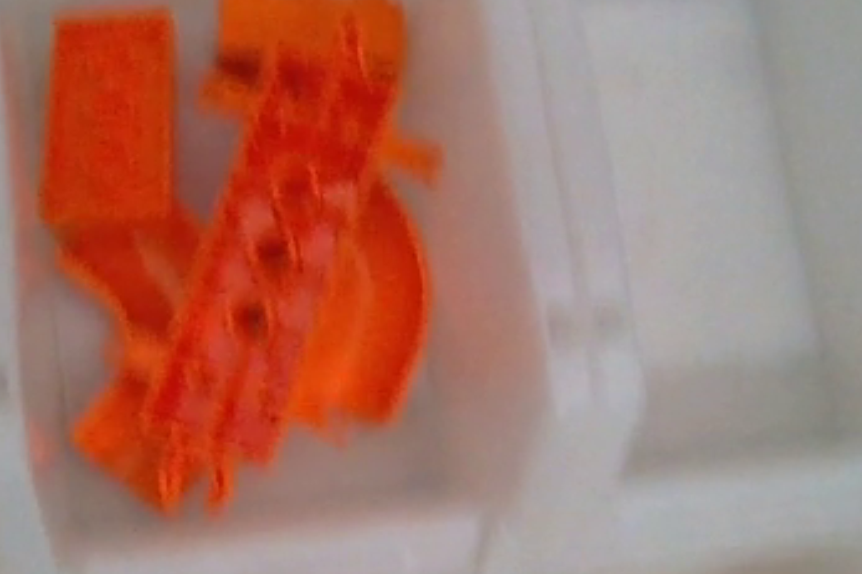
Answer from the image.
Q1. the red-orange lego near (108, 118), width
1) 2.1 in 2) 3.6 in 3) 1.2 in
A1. 3) 1.2 in

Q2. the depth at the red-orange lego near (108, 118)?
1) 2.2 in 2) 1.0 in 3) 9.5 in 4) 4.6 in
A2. 3) 9.5 in

